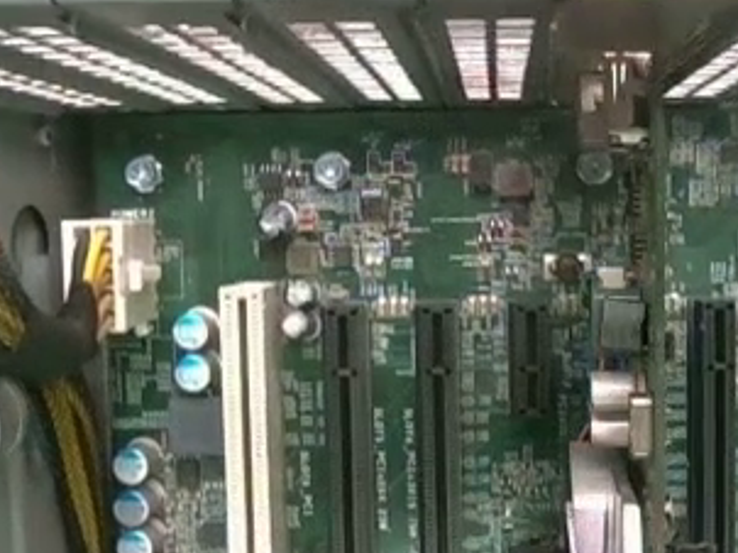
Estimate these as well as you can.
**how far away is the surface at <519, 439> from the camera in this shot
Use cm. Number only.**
21.5

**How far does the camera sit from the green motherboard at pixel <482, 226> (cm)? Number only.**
21.4

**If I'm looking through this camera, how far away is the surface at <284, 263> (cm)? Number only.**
22.0

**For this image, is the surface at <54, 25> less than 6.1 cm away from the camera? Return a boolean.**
false

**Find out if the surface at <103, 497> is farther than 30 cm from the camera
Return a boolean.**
false

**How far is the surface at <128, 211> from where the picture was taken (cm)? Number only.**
22.5

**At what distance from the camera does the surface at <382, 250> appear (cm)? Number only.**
21.7

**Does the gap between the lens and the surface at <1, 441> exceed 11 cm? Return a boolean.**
true

